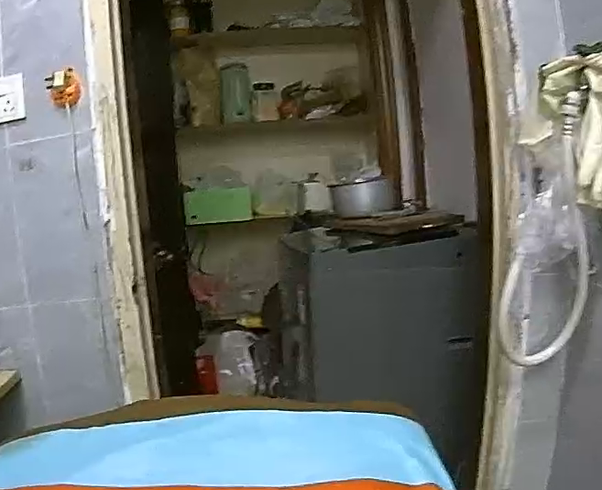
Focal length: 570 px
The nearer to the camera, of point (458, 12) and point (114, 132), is point (114, 132).
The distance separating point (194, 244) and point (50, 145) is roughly 1.38 meters.
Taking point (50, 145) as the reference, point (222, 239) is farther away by 1.37 meters.
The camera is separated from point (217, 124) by 2.20 meters.
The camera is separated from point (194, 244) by 2.28 meters.
